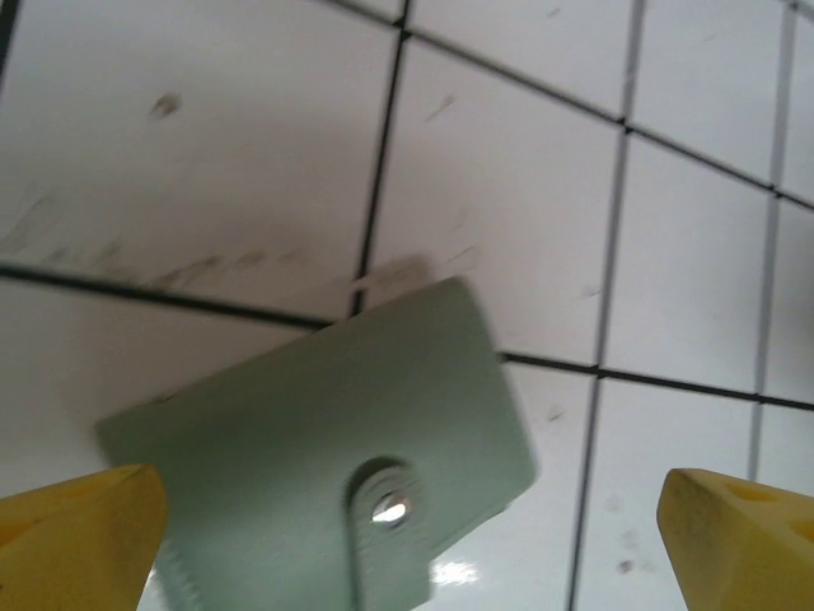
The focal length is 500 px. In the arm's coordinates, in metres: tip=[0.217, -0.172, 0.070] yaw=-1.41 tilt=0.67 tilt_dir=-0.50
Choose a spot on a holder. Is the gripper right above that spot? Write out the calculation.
Holder: pixel (317, 420)
Going straight down, the gripper lands at: (339, 445)
Gap right in the picture ≈ -0.007 m
Gap up in the picture ≈ 0.007 m
Picture right, in the arm's axes = (cos(yaw), sin(yaw)) = (cos(-1.41), sin(-1.41)) = (0.160, -0.987)
Picture up, in the arm's axes = (-sin(yaw), cos(yaw)) = (0.987, 0.160)
Move = gap right * picture right + gap up * picture up = -0.007 * (0.160, -0.987) + 0.007 * (0.987, 0.160) = (0.006, 0.008) m
Goal = tip + move = (0.217, -0.172) + (0.006, 0.008) = (0.223, -0.164) m
Distance to move = sqrt(0.006^2 + 0.008^2) = 0.010 m
Lined up (within 0.02 m)? 0.010 < 0.02, so yes
